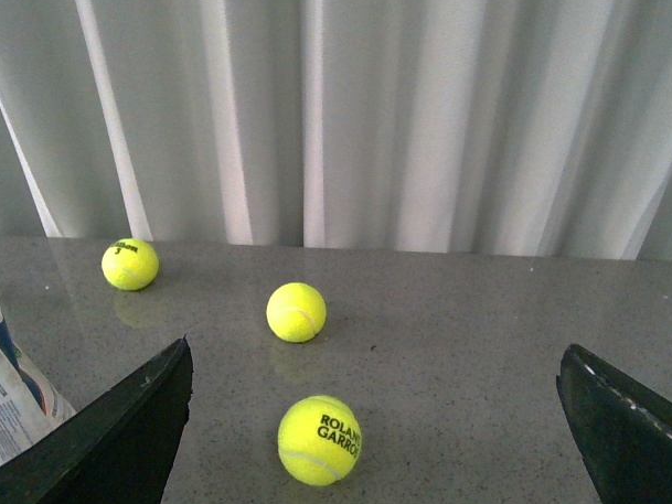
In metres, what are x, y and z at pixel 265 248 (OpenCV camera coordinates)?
(-0.116, -0.005, 0.721)

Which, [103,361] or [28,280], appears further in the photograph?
[28,280]

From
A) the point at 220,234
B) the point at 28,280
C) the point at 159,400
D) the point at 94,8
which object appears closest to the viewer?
the point at 159,400

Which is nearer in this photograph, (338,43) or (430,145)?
(338,43)

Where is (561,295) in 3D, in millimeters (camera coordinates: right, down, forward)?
(321, 61, 625)

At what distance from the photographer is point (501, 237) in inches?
28.86

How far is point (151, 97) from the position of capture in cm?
62.0

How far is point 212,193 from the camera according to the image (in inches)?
28.00

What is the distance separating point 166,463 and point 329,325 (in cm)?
46.3

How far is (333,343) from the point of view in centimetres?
51.8

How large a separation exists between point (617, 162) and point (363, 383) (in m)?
0.53

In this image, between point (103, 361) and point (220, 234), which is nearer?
point (103, 361)

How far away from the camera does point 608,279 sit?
66.7 cm

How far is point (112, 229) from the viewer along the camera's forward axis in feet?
2.49

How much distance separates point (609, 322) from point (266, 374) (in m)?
0.45

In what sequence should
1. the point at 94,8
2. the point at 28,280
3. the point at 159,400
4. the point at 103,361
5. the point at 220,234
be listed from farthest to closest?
1. the point at 220,234
2. the point at 28,280
3. the point at 94,8
4. the point at 103,361
5. the point at 159,400

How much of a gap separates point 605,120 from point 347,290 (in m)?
0.45

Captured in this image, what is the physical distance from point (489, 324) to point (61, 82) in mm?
679

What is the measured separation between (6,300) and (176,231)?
258 millimetres

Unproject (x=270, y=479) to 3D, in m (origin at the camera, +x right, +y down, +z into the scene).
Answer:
(-0.055, 0.191, 0.365)

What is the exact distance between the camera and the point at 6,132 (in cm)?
64.4

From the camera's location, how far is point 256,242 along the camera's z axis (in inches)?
28.74

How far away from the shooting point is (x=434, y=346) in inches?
20.46
